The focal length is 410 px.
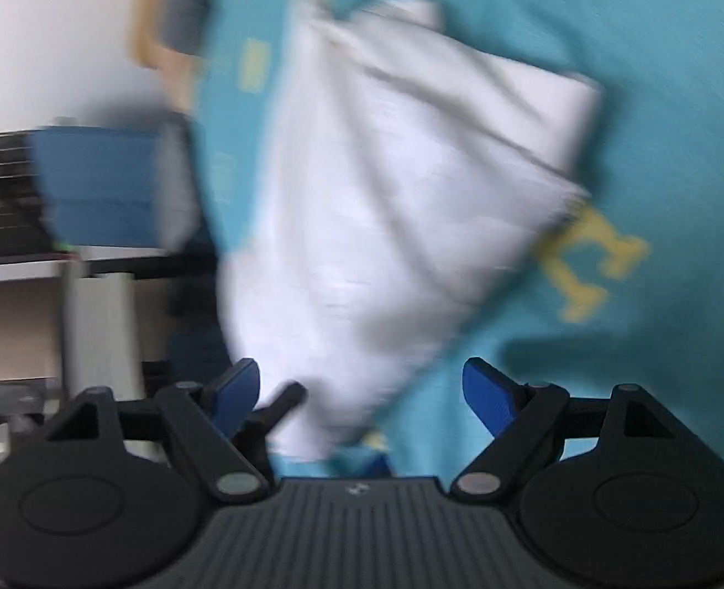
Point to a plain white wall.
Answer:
(22, 24)

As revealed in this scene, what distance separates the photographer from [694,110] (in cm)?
9.2

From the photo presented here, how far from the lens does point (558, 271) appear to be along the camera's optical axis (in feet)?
0.48

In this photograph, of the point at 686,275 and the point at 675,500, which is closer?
the point at 675,500

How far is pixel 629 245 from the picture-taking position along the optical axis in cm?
12.0

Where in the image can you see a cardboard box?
(0, 334)

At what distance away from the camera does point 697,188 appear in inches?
3.80

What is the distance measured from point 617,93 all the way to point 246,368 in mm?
162

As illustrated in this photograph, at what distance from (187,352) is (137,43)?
1.00m

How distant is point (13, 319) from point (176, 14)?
1823 millimetres

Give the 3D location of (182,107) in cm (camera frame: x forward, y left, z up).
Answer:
(73.7, 37.7, 38.8)

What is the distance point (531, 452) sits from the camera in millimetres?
67

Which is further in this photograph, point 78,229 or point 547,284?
point 78,229

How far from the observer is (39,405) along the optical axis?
156.9 centimetres

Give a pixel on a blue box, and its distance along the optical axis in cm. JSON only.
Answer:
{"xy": [98, 184], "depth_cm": 114.8}

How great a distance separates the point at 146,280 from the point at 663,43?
3.643 ft

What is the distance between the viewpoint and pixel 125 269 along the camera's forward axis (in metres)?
0.95

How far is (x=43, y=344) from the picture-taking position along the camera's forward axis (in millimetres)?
1559

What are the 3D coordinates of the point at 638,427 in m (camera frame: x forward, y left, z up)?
(0.074, -0.063, -0.031)

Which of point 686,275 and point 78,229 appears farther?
point 78,229
